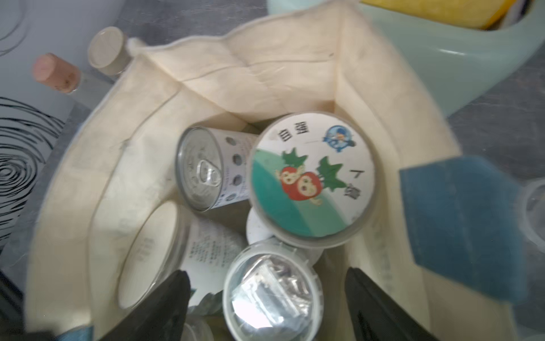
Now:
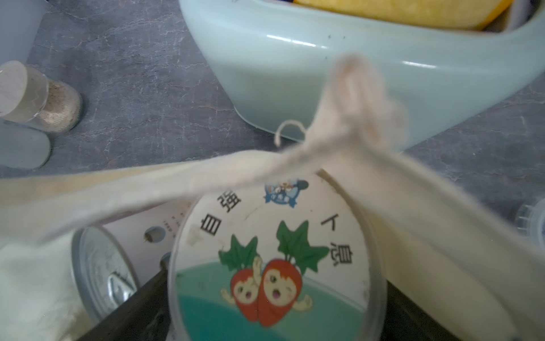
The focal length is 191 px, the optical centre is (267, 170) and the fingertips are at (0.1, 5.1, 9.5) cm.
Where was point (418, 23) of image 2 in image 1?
[439, 21]
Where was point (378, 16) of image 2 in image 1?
[411, 13]
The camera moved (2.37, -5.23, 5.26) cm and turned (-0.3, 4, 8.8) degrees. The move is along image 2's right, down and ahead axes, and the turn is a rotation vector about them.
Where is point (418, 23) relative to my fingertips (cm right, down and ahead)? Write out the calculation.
Match in image 1: (439, 21)
Lens distortion: small, but non-square pixels can throw off triangulation
Estimated depth: about 10.1 cm
Right of the camera: about 8.0 cm
Down from the camera: about -7.2 cm
Offset = (right, down, depth) - fingertips = (8.0, -7.2, 10.1) - (0.1, 5.1, 9.5) = (7.9, -12.3, 0.6) cm
Would closing now pinch that exact spot? no
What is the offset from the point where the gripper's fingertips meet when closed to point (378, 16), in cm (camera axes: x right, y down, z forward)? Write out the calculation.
Match in image 1: (411, 13)
Lens distortion: small, but non-square pixels can throw off triangulation
Estimated depth: about 10.3 cm
Right of the camera: about 6.0 cm
Down from the camera: about -7.8 cm
Offset = (right, down, depth) - fingertips = (6.0, -7.8, 10.3) - (0.1, 5.1, 9.5) = (5.9, -12.9, 0.8) cm
Would closing now pinch that exact spot? no
